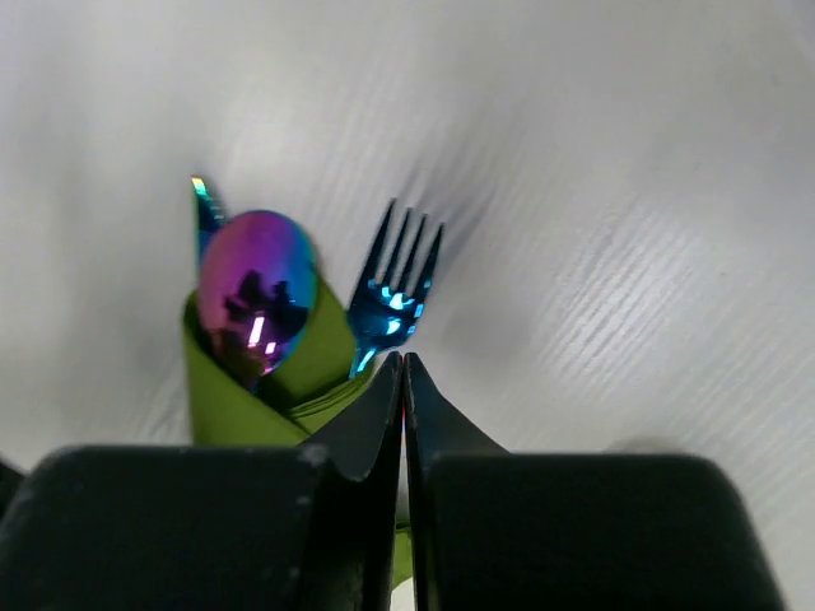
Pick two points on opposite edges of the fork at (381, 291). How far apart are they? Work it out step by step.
True size ~ 2.4 cm
Endpoints: (358, 283), (424, 306)
Apparent size = sqrt((424 - 358)**2 + (306 - 283)**2) = 70 px
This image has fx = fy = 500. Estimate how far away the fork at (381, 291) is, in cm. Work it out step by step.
Distance = focal length * true size / apparent size = 500 * 2.4 / 70 = 17.1 cm
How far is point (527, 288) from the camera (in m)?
0.162
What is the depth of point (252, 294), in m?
0.169
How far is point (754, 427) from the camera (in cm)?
16.4
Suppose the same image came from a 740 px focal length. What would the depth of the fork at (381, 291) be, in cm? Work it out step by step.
Distance = focal length * true size / apparent size = 740 * 2.4 / 70 = 25.4 cm
